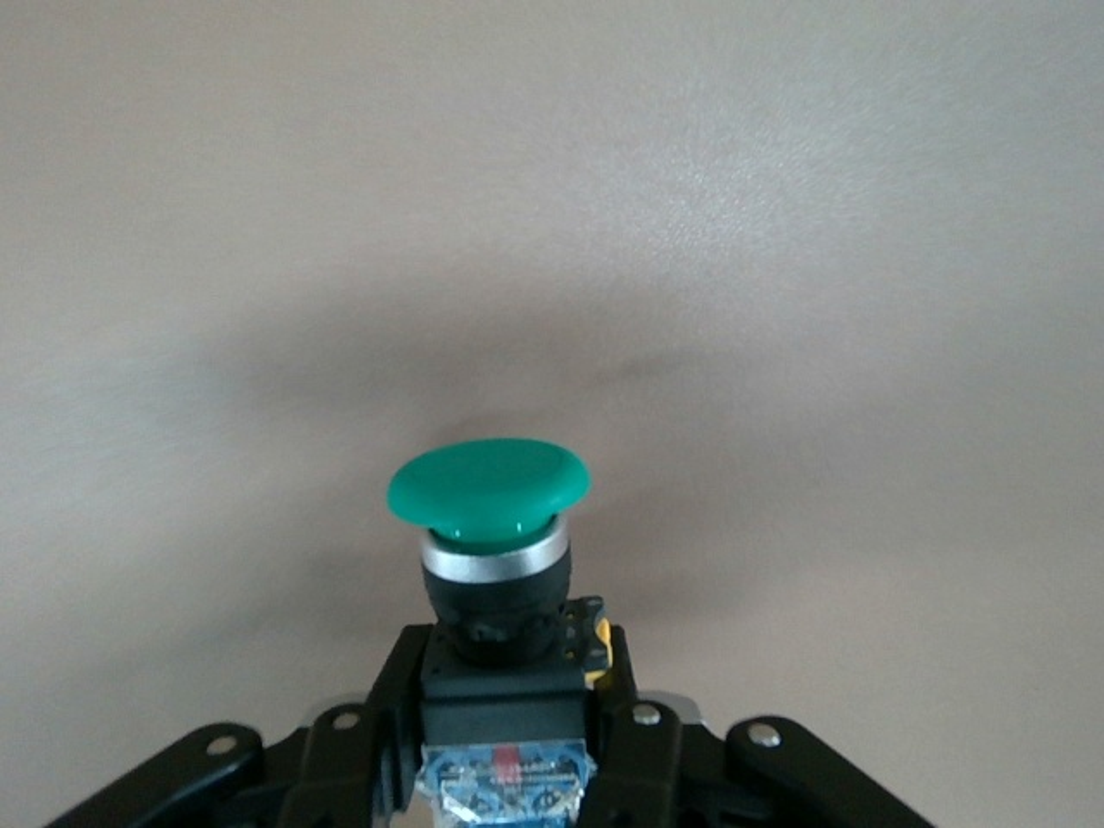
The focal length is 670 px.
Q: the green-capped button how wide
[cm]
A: 3.8 centimeters.
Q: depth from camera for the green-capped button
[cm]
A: 12.4 centimeters.
